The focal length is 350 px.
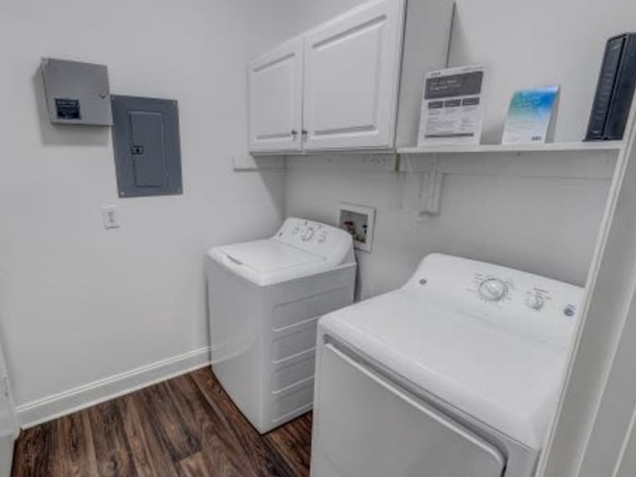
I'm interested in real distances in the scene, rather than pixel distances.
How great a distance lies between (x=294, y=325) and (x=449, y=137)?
1.10 metres

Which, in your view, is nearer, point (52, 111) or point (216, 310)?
point (52, 111)

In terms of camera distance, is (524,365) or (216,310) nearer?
(524,365)

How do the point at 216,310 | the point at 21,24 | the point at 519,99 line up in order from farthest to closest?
the point at 216,310 → the point at 21,24 → the point at 519,99

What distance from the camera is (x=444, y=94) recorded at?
1.30 metres

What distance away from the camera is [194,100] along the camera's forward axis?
1977mm

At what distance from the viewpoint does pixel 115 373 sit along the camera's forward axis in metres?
2.02

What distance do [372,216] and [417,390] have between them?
3.58 ft

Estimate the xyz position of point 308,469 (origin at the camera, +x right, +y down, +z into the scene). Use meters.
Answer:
(-0.05, 1.10, 1.66)

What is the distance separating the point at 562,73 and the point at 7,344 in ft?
8.55

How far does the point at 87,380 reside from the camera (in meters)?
1.92

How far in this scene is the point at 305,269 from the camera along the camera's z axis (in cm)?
175

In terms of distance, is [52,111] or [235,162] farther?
[235,162]

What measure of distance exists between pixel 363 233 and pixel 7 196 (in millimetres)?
1742

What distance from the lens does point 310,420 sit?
1955mm

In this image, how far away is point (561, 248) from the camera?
50.1 inches

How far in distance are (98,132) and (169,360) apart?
142cm

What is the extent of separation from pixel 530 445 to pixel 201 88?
2.11 m

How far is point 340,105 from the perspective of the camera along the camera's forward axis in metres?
1.55

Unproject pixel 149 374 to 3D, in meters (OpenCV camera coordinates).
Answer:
(-1.06, 0.86, 2.14)

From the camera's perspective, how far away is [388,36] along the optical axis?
1331mm

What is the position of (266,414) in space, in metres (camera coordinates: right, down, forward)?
(-0.27, 0.91, 1.80)

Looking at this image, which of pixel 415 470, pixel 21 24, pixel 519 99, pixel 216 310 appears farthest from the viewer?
pixel 216 310
